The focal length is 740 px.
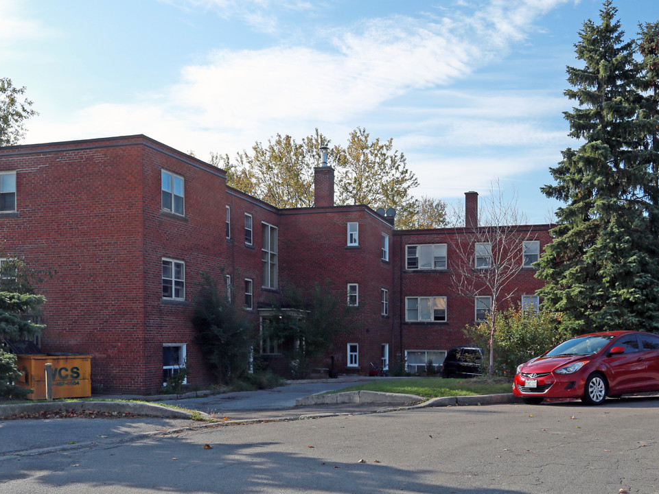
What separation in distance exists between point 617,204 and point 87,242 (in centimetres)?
1734

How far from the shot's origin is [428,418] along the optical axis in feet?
43.5

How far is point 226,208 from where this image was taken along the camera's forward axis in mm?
29261

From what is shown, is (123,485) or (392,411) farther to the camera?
(392,411)

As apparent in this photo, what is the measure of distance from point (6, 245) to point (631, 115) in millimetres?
21114

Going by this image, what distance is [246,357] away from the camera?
976 inches

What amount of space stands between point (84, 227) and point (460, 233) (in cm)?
2277

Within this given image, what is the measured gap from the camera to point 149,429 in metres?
11.7

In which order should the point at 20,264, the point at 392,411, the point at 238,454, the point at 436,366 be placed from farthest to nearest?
the point at 436,366 → the point at 20,264 → the point at 392,411 → the point at 238,454

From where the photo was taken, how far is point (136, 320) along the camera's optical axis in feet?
70.4

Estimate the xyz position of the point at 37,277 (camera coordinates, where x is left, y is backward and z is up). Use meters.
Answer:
(8.84, -22.17, -0.92)

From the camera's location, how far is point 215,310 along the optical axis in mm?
24080

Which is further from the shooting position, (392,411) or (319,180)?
(319,180)

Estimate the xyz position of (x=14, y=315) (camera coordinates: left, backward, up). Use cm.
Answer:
(671, -1559, -147)

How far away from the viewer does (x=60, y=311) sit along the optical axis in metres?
22.2

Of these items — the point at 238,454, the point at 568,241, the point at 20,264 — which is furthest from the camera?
the point at 568,241

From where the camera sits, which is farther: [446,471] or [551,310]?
[551,310]

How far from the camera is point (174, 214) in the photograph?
23.5 m

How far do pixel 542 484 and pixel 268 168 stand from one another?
45.9 metres

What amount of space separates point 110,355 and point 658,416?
14.8 metres

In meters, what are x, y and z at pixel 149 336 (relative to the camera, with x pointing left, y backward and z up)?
(5.28, -21.62, -2.64)

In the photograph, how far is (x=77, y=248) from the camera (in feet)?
72.9

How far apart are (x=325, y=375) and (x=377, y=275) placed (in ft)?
23.2
